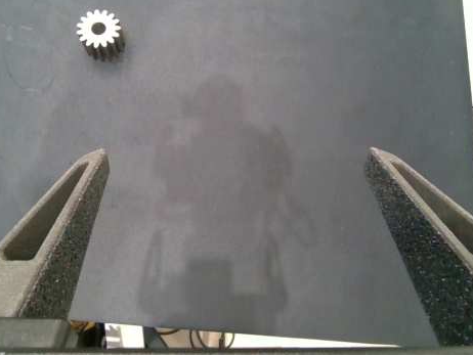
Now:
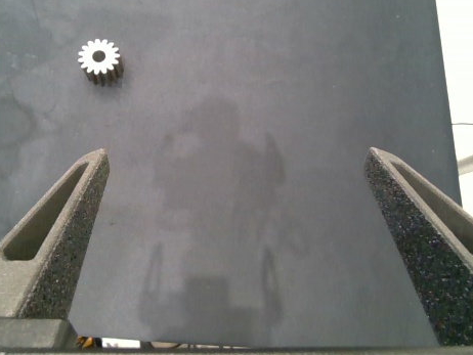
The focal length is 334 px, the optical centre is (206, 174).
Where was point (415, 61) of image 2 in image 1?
[435, 38]
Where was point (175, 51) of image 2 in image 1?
[179, 24]
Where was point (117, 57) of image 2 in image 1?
[117, 30]
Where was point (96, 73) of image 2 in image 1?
[96, 46]
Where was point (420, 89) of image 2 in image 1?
[439, 67]
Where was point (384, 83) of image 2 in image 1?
[401, 60]
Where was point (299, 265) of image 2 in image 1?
[307, 251]
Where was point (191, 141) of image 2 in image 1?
[196, 120]
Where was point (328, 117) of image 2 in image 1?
[340, 96]
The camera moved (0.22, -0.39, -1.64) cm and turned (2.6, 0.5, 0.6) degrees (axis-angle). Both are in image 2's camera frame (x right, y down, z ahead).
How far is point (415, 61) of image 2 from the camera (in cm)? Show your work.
In image 1: (435, 38)
Lens distortion: small
Without the rotation = (435, 38) rotated by (-2.6, -0.5, -0.6) degrees = (426, 54)
Parallax in x = 426 - 415 = 11 px
Pixels from centre = 426 - 206 = 220 px
Depth = (focal length × move right - pixels from centre × move ahead) / parallax = (334 × 0.22 - 220 × (-1.64)) / 11 = (73.48 - (-360.8)) / 11 = 434.28 / 11 = 39.5 cm
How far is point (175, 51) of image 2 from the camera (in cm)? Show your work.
In image 1: (179, 24)
Lens distortion: small
Without the rotation = (179, 24) rotated by (-2.6, -0.5, -0.6) degrees = (175, 42)
Parallax in y = 42 - 51 = -9 px, too small to triangulate
Depth ≈ 38.2 cm
